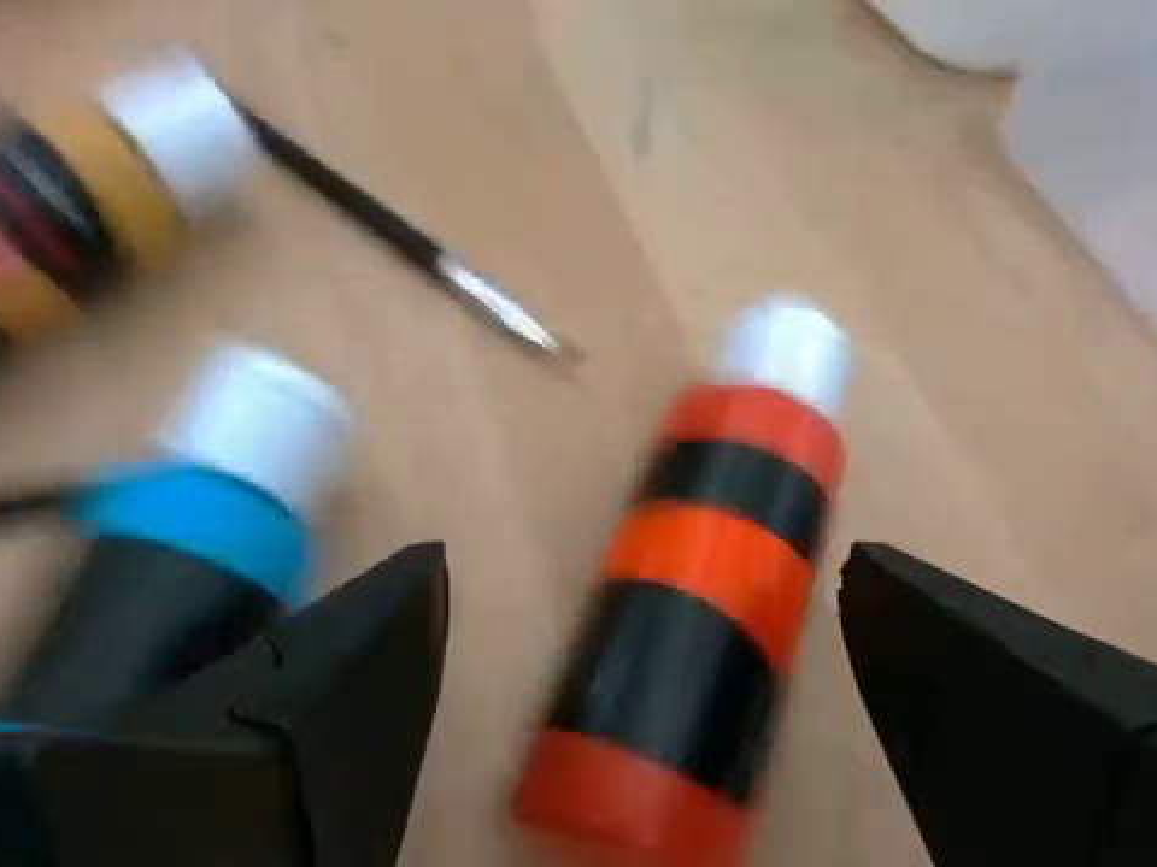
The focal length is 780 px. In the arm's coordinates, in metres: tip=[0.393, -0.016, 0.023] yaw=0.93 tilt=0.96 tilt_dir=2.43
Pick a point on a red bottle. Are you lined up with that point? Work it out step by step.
Red bottle: at (695, 600)
Going straight down, the gripper lands at: (631, 584)
Error right in the picture ≈ 0.009 m
Error up in the picture ≈ -0.003 m
Picture right, in the arm's axes = (cos(yaw), sin(yaw)) = (cos(0.93), sin(0.93)) = (0.598, 0.802)
Picture up, in the arm's axes = (-sin(yaw), cos(yaw)) = (-0.802, 0.598)
Move = error right · picture right + error up · picture up = 0.009 · (0.598, 0.802) + (-0.003) · (-0.802, 0.598) = (0.008, 0.005) m
New position = tip + move = (0.393, -0.016) + (0.008, 0.005) = (0.401, -0.011) m
Distance to move = √(0.008² + 0.005²) = 0.009 m
Lined up (within 0.02 m)? 0.009 < 0.02, so yes
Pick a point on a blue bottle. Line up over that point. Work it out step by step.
Blue bottle: at (203, 521)
Going straight down, the gripper lands at: (631, 584)
Error right in the picture ≈ -0.060 m
Error up in the picture ≈ 0.004 m
Picture right, in the arm's axes = (cos(yaw), sin(yaw)) = (cos(0.93), sin(0.93)) = (0.598, 0.802)
Picture up, in the arm's axes = (-sin(yaw), cos(yaw)) = (-0.802, 0.598)
Move = error right · picture right + error up · picture up = -0.060 · (0.598, 0.802) + 0.004 · (-0.802, 0.598) = (-0.039, -0.046) m
New position = tip + move = (0.393, -0.016) + (-0.039, -0.046) = (0.354, -0.062) m
Distance to move = √((-0.039)² + (-0.046)²) = 0.060 m
Lined up before the move (within 0.02 m)? 0.060 ≥ 0.02, so no
